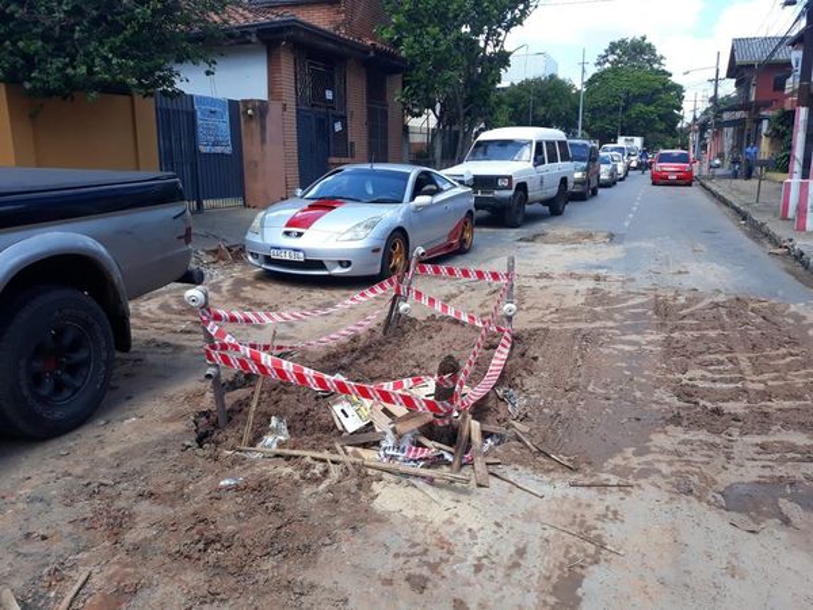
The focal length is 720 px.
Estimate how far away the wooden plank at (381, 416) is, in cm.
445.9
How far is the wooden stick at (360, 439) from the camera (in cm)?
430.1
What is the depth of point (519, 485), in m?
3.955
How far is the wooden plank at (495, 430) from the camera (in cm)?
451.2
